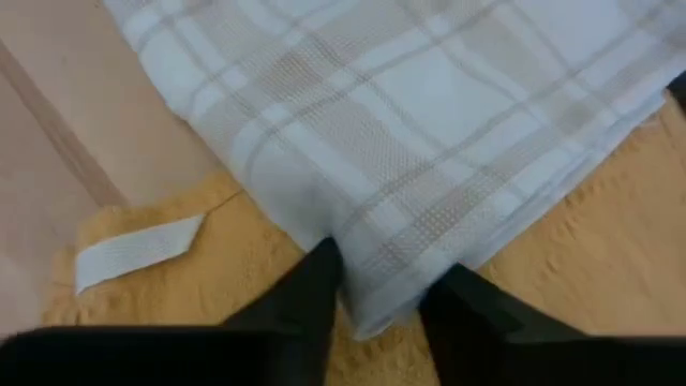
Checking point (396, 209) against point (30, 128), the farther from the camera turns out to be point (30, 128).
Looking at point (313, 310) and point (176, 171), the camera sits closer to point (313, 310).
The picture puts point (236, 64) at a depth of 4.9 inches.
From where the picture was taken, point (614, 287) is about 4.9 inches away.
From where the picture was taken, point (465, 345) is about 2.8 inches away.
The estimated distance from point (614, 287) to point (30, 128) is 9.0 inches.
